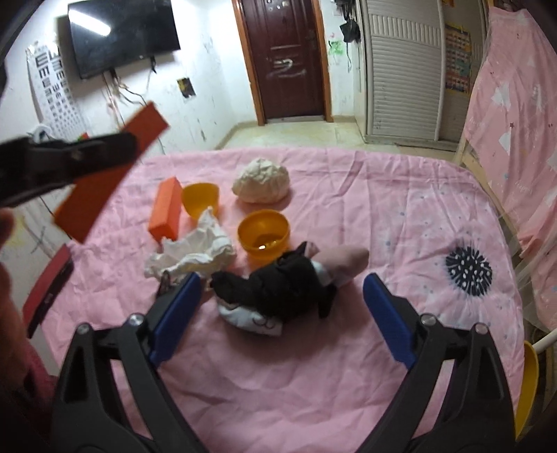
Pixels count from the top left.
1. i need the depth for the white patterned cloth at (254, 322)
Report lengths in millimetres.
108 millimetres.
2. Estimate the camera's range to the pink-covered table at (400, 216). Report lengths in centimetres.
17.5 centimetres.
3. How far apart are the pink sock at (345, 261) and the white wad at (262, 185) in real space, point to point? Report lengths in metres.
0.114 metres.
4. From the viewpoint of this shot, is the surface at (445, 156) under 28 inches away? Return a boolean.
False
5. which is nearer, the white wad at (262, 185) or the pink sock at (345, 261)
The pink sock.
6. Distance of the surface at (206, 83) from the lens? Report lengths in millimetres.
1746 millimetres.
